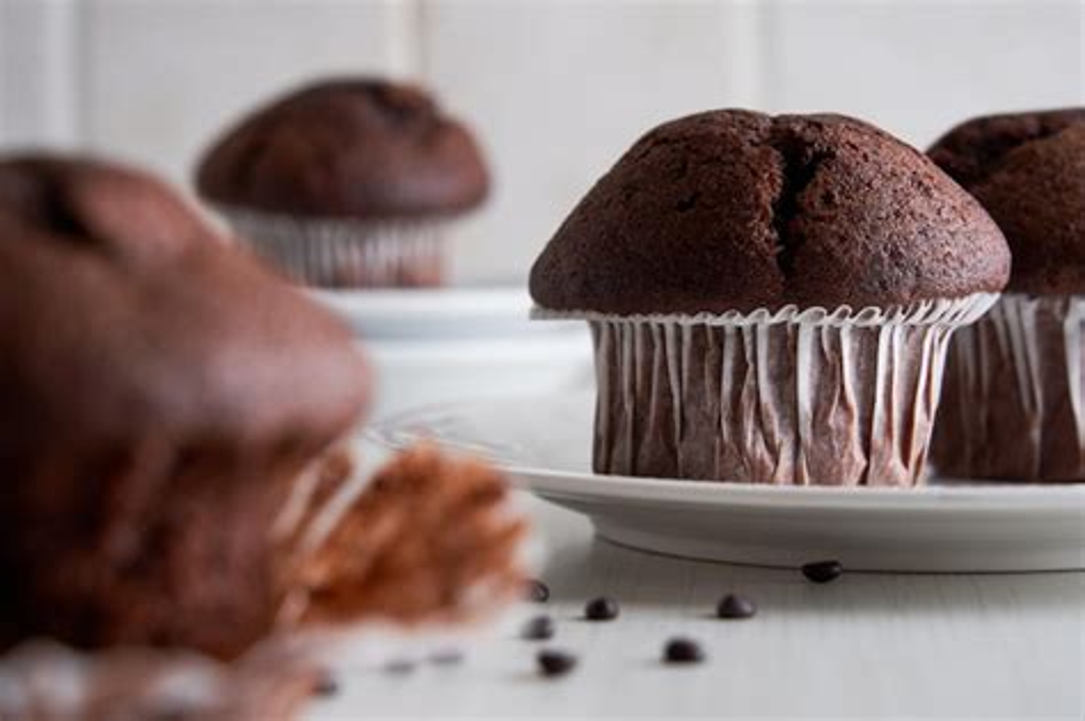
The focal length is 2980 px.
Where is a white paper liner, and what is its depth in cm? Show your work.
Location: (770, 390)
Endpoints: (596, 408), (939, 381)
Size in the image = √((939 − 596)² + (408 − 381)²) = 344 px
True size ≈ 5.5 cm
Distance from the camera = focal length × true size / size in the image = 2980 × 5.5 / 344 = 47.6 cm
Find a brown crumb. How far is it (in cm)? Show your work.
Location: (417, 545)
Endpoints: (289, 587), (507, 509)
Size in the image = √((507 − 289)² + (587 − 509)²) = 232 px
True size ≈ 2.8 cm
Distance from the camera = focal length × true size / size in the image = 2980 × 2.8 / 232 = 36.0 cm
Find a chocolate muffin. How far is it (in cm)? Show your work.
Location: (770, 298)
Endpoints: (536, 312), (1008, 271)
Size in the image = √((1008 − 536)² + (312 − 271)²) = 474 px
True size ≈ 7.5 cm
Distance from the camera = focal length × true size / size in the image = 2980 × 7.5 / 474 = 47.2 cm
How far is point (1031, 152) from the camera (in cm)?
51.6
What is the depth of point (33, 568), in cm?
33.8
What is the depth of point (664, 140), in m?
0.481
